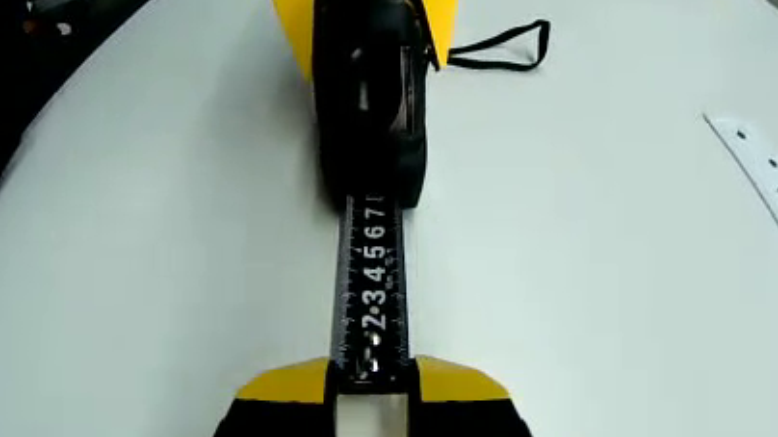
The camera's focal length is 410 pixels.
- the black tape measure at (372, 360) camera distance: 12 cm
